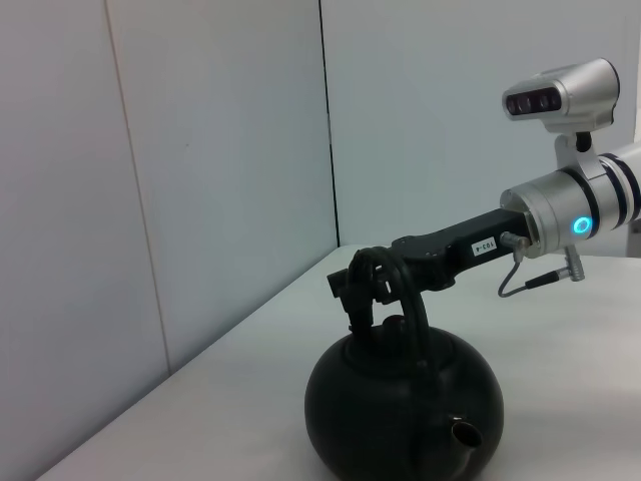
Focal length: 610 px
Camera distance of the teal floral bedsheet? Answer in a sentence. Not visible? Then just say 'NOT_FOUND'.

NOT_FOUND

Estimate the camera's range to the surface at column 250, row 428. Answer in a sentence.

It's 19.6 in away.

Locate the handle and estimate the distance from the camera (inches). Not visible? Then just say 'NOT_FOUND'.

column 409, row 305, 15.1 in

